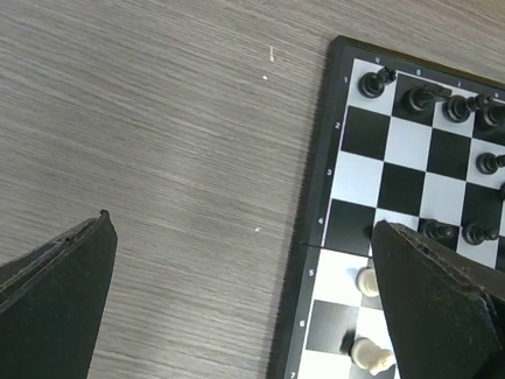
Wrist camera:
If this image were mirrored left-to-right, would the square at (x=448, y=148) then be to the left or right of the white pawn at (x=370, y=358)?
left
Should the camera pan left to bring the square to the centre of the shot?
no
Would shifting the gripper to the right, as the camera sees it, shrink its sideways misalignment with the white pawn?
yes
